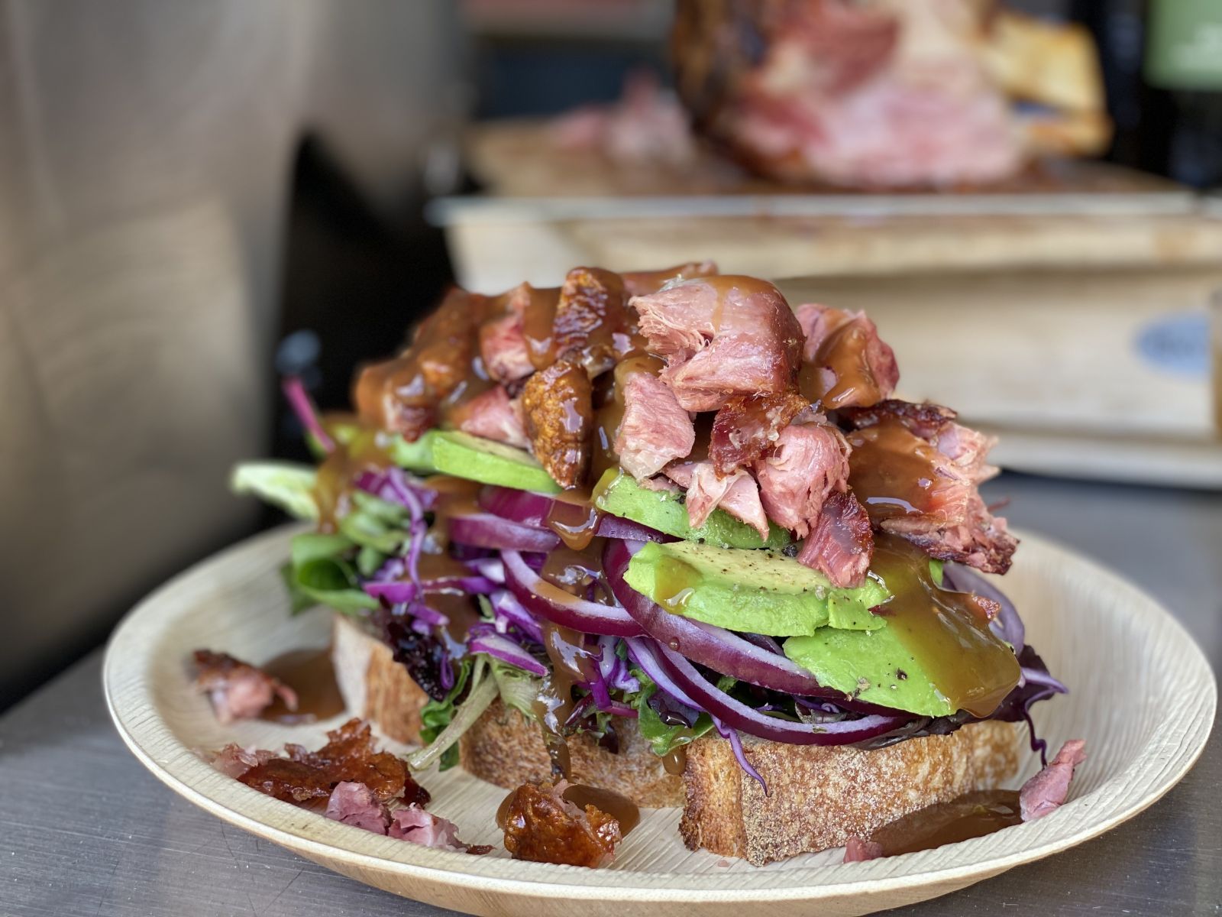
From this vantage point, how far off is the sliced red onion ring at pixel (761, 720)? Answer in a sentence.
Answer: The sliced red onion ring at pixel (761, 720) lies at roughly 35.6 centimetres from the camera.
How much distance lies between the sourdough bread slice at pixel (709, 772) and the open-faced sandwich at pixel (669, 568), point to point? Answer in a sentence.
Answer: Measured in 3D, the distance from the sourdough bread slice at pixel (709, 772) to the open-faced sandwich at pixel (669, 568) is 4.4 centimetres.
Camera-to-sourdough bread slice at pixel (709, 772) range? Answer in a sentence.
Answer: In this image, the depth of the sourdough bread slice at pixel (709, 772) is roughly 36.2 centimetres.
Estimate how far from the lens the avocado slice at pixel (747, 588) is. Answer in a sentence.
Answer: The avocado slice at pixel (747, 588) is at a depth of 34.6 centimetres.
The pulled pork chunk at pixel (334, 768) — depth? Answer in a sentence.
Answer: Relative to the camera, the pulled pork chunk at pixel (334, 768) sits at a depth of 37.2 centimetres.
